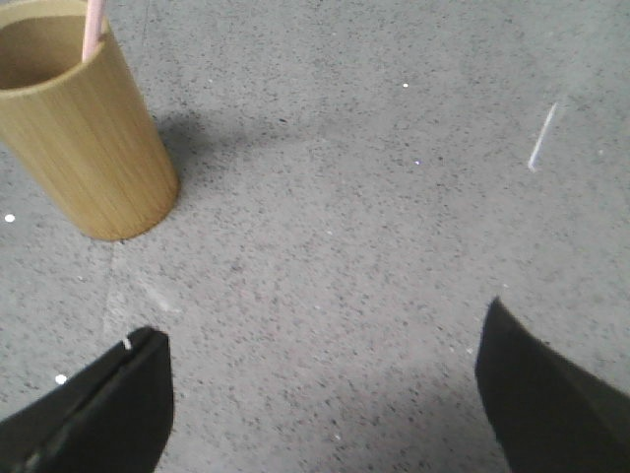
Along the viewing direction, how far away is the pink chopstick at (94, 28)?
24.1 cm.
What's the distance from my viewpoint to the surface at (210, 136)?
38.4 cm.
I wonder if the surface at (338, 365) is further away from the camera than the surface at (498, 390). Reply YES or NO.
YES.
Which is closer to the camera if you compare the surface at (442, 81) and the bamboo cylinder at (87, 138)?
The bamboo cylinder at (87, 138).
